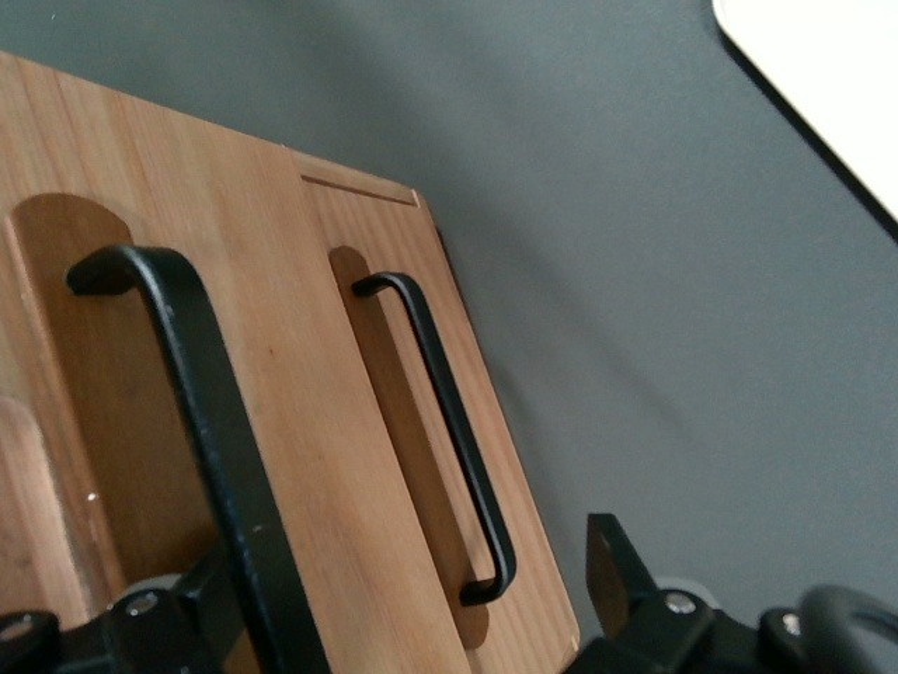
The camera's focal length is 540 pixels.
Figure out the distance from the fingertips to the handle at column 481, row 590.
roughly 112mm
